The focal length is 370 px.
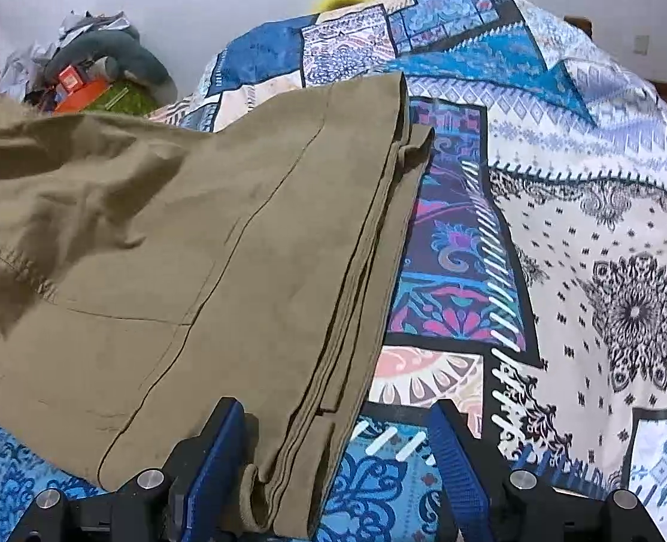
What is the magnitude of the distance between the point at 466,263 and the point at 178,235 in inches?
6.11

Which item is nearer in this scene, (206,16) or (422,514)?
(422,514)

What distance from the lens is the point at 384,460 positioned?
0.333 feet

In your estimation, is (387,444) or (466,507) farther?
(387,444)

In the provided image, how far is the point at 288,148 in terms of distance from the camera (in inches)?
9.82

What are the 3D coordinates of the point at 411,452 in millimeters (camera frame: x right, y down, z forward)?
(25, 56, 103)

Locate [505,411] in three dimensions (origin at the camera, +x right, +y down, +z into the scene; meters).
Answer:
(0.061, 0.048, 0.113)

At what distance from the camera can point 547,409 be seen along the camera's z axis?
119 mm

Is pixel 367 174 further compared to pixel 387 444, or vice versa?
pixel 367 174

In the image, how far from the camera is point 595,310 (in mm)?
189

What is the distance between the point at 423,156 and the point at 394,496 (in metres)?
0.224

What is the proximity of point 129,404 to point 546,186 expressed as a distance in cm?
33.3

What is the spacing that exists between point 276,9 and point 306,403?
62.72 inches

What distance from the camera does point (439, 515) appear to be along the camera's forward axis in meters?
0.087

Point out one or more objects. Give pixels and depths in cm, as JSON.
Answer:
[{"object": "blue patchwork bedspread", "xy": [614, 279], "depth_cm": 20.7}]

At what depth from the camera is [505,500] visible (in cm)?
6.1

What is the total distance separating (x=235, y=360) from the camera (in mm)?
133

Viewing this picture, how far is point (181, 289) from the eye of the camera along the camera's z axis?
0.165 m
